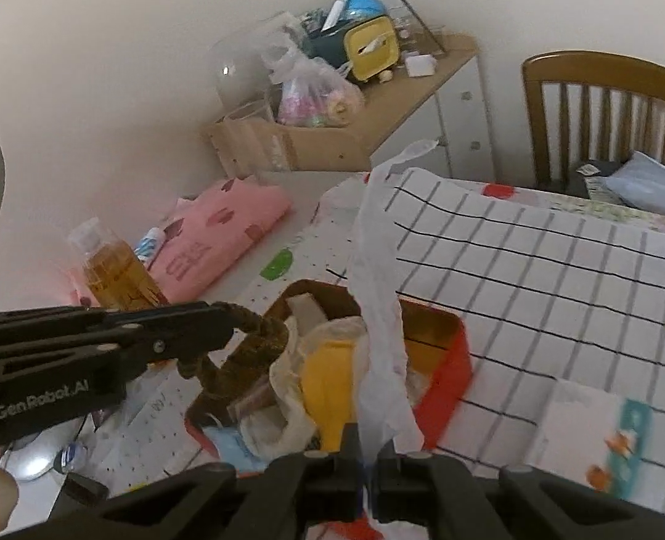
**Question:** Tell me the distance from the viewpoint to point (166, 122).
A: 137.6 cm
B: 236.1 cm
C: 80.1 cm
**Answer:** C

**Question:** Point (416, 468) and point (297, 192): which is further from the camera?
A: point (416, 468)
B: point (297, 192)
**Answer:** B

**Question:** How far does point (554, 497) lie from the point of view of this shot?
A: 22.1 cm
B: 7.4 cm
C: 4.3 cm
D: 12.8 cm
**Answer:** B

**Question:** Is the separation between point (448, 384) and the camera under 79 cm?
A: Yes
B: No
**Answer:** A

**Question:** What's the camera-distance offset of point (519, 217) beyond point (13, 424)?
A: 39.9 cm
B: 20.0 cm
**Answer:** A

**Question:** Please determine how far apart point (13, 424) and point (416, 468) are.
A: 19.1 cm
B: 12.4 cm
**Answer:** B

